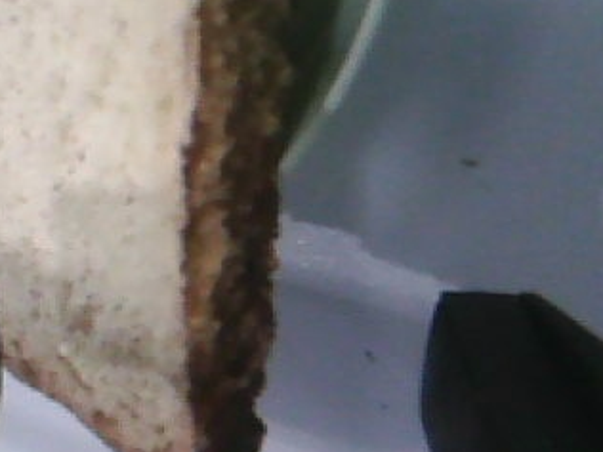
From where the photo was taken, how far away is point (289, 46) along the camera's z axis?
109mm

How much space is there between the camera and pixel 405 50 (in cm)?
12.1

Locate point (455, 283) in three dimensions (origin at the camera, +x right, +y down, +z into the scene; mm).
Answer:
(21, 8, 136)

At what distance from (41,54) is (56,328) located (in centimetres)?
3.8

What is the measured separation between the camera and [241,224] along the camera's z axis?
0.110 metres

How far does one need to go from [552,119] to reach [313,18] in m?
0.031

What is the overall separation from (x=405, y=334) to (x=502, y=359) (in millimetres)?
46

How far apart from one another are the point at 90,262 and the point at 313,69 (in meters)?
0.038

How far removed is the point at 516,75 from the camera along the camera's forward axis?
114 mm

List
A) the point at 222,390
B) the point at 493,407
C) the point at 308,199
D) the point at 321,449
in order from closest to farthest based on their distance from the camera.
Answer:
the point at 493,407
the point at 222,390
the point at 308,199
the point at 321,449

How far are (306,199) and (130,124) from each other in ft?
0.138

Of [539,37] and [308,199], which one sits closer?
[539,37]

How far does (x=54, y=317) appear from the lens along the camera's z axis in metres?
0.128

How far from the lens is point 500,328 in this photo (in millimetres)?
106

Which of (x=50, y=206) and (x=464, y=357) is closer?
(x=464, y=357)

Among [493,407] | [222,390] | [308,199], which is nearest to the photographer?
[493,407]

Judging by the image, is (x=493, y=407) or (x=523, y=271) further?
(x=523, y=271)

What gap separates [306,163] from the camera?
5.53 inches

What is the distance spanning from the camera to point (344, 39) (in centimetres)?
12.1

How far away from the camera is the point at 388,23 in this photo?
0.120m

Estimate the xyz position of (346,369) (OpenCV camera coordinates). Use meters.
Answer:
(0.007, 0.023, 0.158)

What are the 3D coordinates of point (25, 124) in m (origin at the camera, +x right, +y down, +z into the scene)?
(-0.037, -0.013, 0.122)
